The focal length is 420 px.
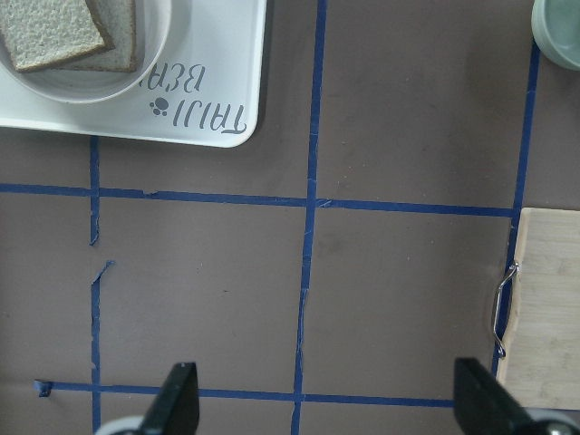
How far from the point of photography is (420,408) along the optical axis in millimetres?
517

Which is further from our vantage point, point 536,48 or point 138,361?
point 138,361

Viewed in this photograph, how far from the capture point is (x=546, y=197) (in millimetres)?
482

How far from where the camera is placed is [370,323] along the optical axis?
0.50m

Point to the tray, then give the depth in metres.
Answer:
[226,53], 0.456 metres

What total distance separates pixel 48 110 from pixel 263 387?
15.88 inches

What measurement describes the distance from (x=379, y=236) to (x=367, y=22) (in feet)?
0.77

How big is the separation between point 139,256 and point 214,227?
9.2cm

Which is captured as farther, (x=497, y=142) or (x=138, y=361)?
(x=138, y=361)

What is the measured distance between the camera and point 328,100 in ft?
1.52

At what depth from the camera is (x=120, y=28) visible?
0.43m

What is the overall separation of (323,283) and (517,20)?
35.9 centimetres

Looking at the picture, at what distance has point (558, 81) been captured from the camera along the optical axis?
0.46m

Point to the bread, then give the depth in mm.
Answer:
(51,32), 424 mm

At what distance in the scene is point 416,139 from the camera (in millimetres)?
471

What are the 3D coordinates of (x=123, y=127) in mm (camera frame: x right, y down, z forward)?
(-186, -100, 465)

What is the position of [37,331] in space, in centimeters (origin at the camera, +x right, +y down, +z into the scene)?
(-30.0, 13.4, 49.6)

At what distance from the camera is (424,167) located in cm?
47.6

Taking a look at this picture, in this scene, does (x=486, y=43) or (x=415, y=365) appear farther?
(x=415, y=365)
